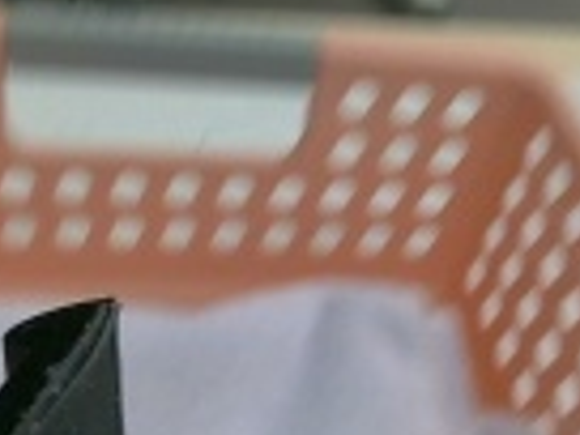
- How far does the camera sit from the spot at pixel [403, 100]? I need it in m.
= 0.258
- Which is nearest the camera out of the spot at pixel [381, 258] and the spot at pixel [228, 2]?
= spot at pixel [381, 258]
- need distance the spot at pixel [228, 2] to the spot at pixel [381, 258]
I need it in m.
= 1.562
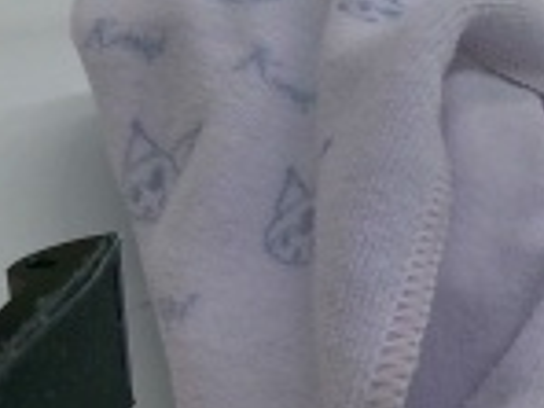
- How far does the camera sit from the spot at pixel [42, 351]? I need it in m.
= 0.076
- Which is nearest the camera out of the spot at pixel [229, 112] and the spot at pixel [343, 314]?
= spot at pixel [343, 314]
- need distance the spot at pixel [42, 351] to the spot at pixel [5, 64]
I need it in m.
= 0.263
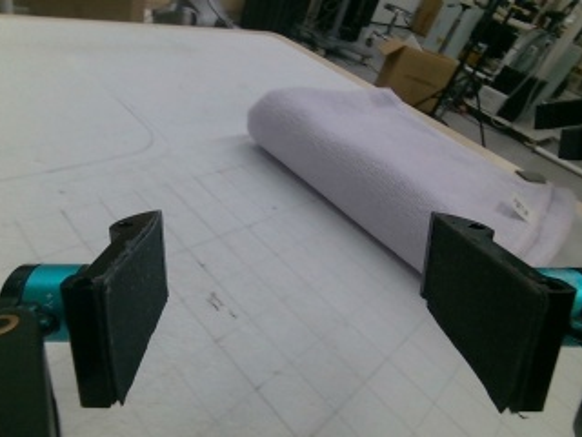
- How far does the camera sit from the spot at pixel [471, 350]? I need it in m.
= 0.082
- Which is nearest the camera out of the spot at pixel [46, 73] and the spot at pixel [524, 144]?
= spot at pixel [46, 73]
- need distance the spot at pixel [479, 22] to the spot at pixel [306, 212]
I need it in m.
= 3.621
